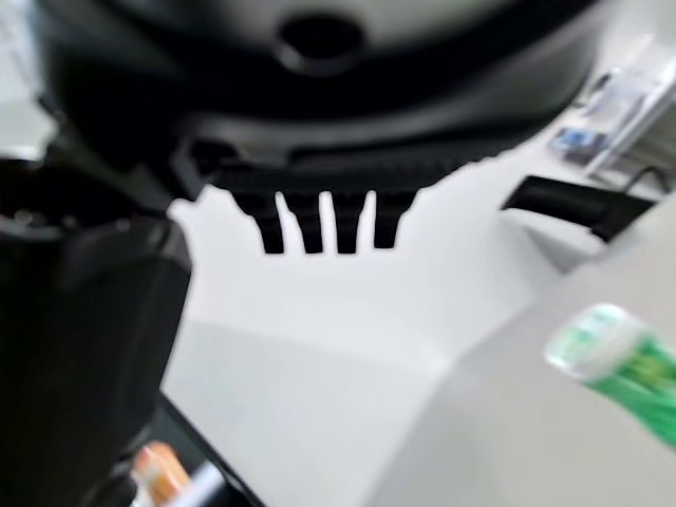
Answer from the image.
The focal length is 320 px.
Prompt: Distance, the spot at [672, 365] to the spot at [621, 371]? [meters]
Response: Close to 0.027 m.

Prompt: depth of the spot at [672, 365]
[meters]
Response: Somewhere near 0.178 m.

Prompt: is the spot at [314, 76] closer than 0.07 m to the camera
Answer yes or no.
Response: yes

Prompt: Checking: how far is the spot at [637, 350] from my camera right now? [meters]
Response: 0.183 m or so.

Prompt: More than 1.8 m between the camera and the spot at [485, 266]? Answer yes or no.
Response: no

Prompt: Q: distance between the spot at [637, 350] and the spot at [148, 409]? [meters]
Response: Around 0.245 m.

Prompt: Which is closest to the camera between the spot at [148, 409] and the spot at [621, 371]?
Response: Pretty sure it's the spot at [148, 409].

